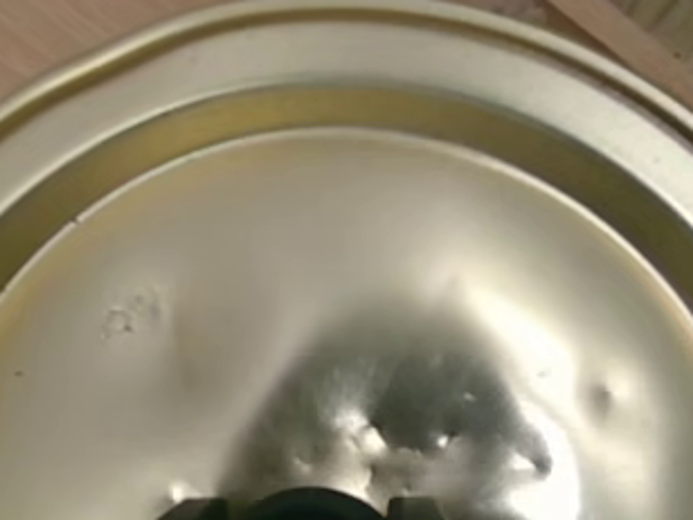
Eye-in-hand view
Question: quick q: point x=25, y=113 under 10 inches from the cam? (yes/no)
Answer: Yes.

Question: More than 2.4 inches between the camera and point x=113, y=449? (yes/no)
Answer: Yes.

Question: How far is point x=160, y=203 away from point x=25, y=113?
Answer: 1.0 inches.

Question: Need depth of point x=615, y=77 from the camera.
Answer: 5.2 inches.

